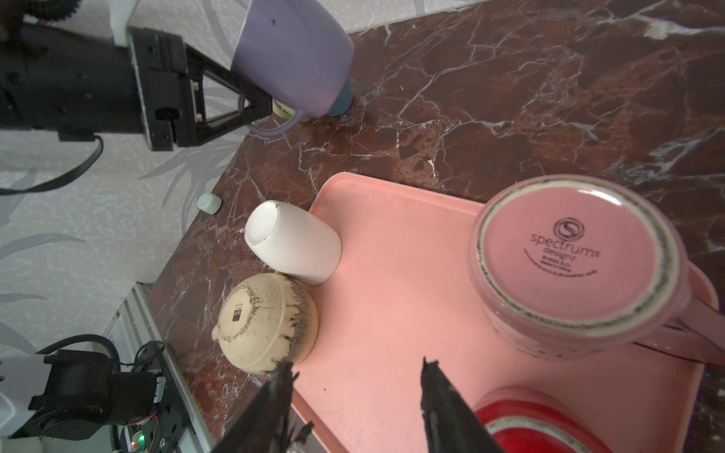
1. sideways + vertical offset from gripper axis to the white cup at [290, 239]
left 7.1 cm, down 4.6 cm
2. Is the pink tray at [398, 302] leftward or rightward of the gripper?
right
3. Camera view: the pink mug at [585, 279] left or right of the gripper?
right
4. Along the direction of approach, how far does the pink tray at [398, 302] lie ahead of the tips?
15.0 cm
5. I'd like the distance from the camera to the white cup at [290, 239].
27.7 cm
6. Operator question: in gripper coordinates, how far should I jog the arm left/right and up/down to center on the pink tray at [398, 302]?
right 4.6 cm, down 10.2 cm
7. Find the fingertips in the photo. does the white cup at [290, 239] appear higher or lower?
higher
